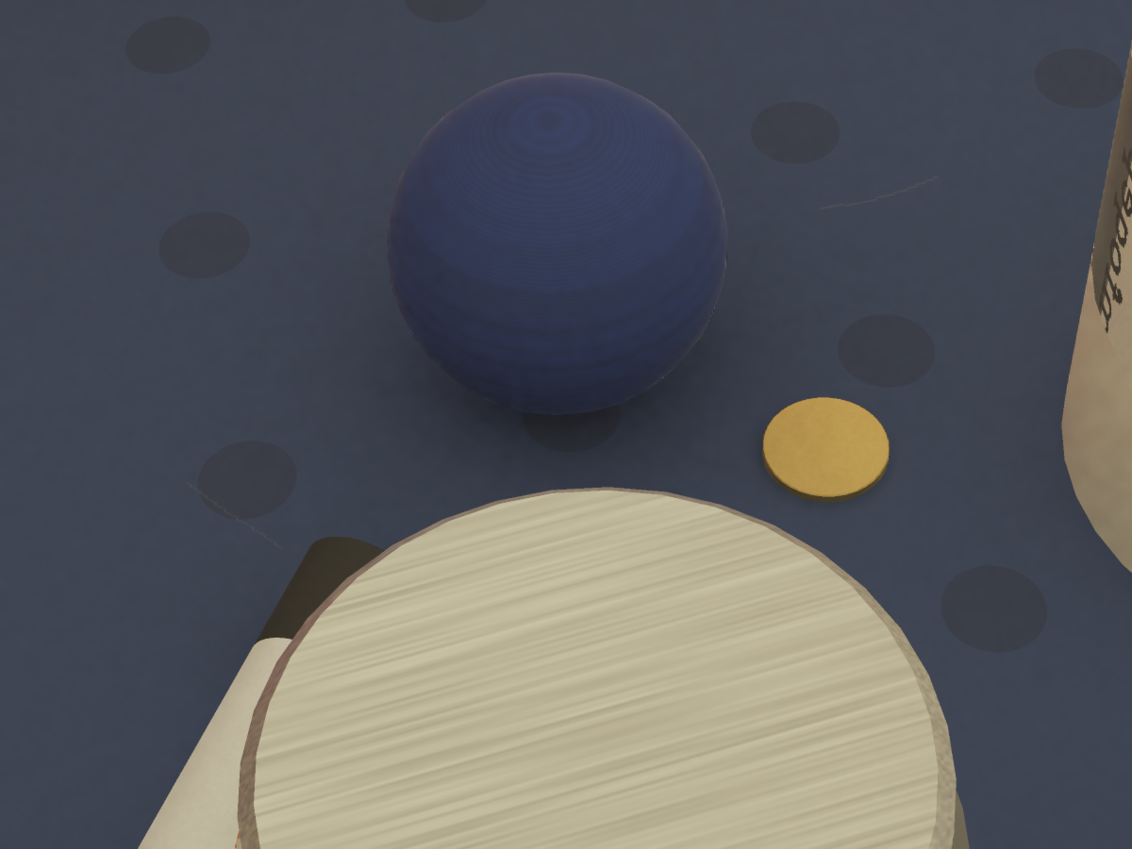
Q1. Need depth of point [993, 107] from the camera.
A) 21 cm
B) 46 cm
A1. B

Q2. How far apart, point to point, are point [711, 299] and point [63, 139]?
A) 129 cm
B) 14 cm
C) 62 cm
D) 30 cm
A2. B

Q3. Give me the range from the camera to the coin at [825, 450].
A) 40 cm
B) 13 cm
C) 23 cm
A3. A

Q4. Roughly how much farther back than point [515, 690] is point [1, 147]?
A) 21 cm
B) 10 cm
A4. A

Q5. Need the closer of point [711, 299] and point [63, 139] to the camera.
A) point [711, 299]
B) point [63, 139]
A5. A

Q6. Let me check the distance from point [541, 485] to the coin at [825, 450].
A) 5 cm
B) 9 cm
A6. A

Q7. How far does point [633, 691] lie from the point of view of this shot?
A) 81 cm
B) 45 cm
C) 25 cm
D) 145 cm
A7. C

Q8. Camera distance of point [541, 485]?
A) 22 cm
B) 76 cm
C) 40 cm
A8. C

